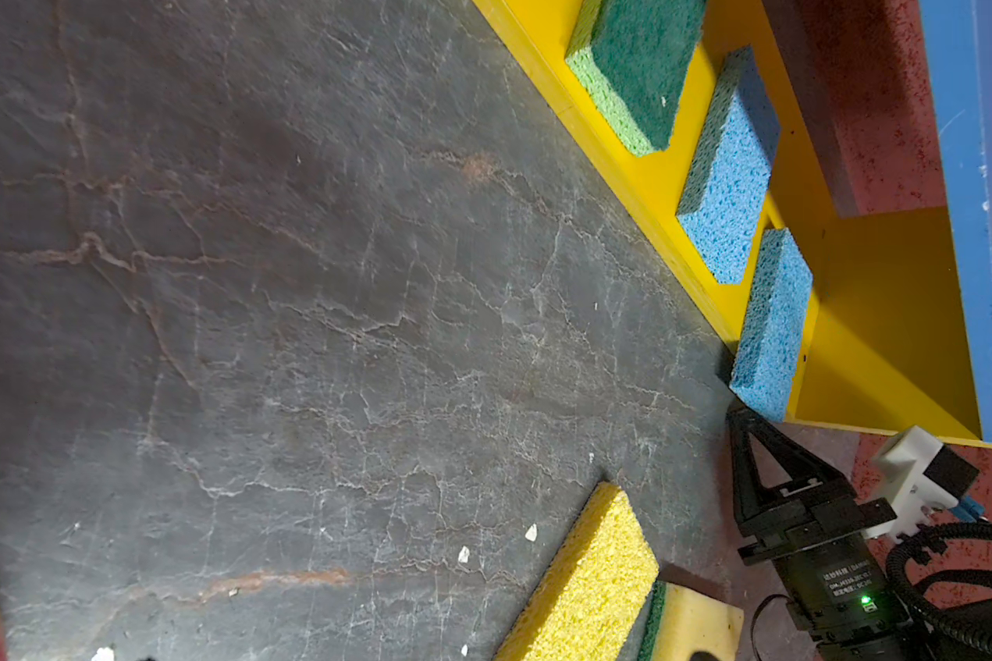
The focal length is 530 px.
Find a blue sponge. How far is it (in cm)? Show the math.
Position in the image: (727, 172)
Endpoints: (705, 263), (757, 70)
Size in pixels = √((757 - 705)² + (263 - 70)²) = 200 px
Physical size ≈ 12.3 cm
Depth = focal length × physical size / size in pixels = 530 × 12.3 / 200 = 32.6 cm
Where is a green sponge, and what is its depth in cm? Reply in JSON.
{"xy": [634, 42], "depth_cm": 24.2}
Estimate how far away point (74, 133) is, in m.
0.138
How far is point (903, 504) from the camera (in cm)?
36.1
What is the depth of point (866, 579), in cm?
33.5
